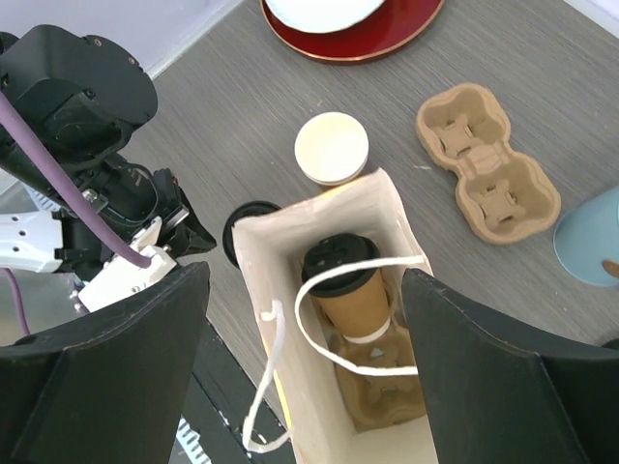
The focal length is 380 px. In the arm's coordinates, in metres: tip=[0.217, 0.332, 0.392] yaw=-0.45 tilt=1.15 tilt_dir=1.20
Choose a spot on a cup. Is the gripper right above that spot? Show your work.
Cup: at (332, 144)
Going straight down, the gripper lands at: (350, 313)
Offset right in the picture: about -0.018 m
Offset up in the picture: about 0.198 m
Picture right, in the arm's axes = (cos(yaw), sin(yaw)) = (cos(-0.45), sin(-0.45)) = (0.900, -0.435)
Picture up, in the arm's axes = (-sin(yaw), cos(yaw)) = (0.435, 0.900)
Move = offset right * picture right + offset up * picture up = -0.018 * (0.900, -0.435) + 0.198 * (0.435, 0.900) = (0.070, 0.186) m
Target = tip + move = (0.217, 0.332) + (0.070, 0.186) = (0.287, 0.518) m
Length of the move = sqrt(0.070^2 + 0.186^2) = 0.199 m
Lined up (within 0.02 m)? 0.199 >= 0.02, so no
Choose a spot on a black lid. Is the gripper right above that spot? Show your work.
Black lid: at (254, 208)
Going straight down, the gripper lands at: (350, 313)
Offset right in the picture: about -0.110 m
Offset up in the picture: about 0.122 m
Picture right, in the arm's axes = (cos(yaw), sin(yaw)) = (cos(-0.45), sin(-0.45)) = (0.900, -0.435)
Picture up, in the arm's axes = (-sin(yaw), cos(yaw)) = (0.435, 0.900)
Move = offset right * picture right + offset up * picture up = -0.110 * (0.900, -0.435) + 0.122 * (0.435, 0.900) = (-0.046, 0.158) m
Target = tip + move = (0.217, 0.332) + (-0.046, 0.158) = (0.171, 0.490) m
Length of the move = sqrt((-0.046)^2 + 0.158^2) = 0.165 m
Lined up (within 0.02 m)? 0.165 >= 0.02, so no
